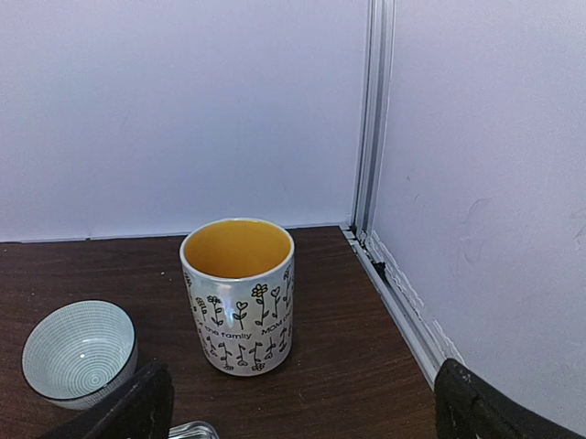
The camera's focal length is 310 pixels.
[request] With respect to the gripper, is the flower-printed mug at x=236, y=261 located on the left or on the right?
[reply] left
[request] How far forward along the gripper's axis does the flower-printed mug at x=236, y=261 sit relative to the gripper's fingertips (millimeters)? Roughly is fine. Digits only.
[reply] 173
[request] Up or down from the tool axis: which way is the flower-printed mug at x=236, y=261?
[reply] down
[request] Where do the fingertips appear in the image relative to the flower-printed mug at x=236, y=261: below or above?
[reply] below
